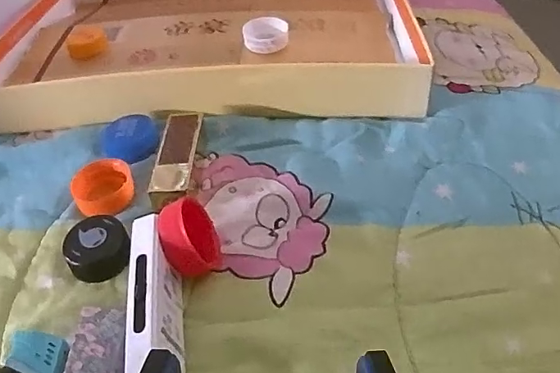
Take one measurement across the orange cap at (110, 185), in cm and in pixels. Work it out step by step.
True size ~ 3.1 cm
Edges: (73, 198), (132, 178)
Apparent size = sqrt((132 - 73)**2 + (198 - 178)**2) = 62 px
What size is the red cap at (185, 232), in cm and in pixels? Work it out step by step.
True size ~ 3.0 cm
Edges: (172, 202), (204, 273)
Apparent size = sqrt((204 - 172)**2 + (273 - 202)**2) = 78 px
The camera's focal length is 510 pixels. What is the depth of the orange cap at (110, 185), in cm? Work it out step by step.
Depth = focal length * true size / apparent size = 510 * 3.1 / 62 = 25.5 cm
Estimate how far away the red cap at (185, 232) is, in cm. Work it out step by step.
Depth = focal length * true size / apparent size = 510 * 3.0 / 78 = 19.6 cm
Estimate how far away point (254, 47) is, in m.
0.32
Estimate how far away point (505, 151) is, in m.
0.25
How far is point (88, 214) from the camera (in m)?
0.23
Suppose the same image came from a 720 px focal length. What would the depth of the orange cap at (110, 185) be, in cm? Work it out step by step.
Depth = focal length * true size / apparent size = 720 * 3.1 / 62 = 36.0 cm
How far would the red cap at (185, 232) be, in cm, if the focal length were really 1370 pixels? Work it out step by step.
Depth = focal length * true size / apparent size = 1370 * 3.0 / 78 = 52.7 cm
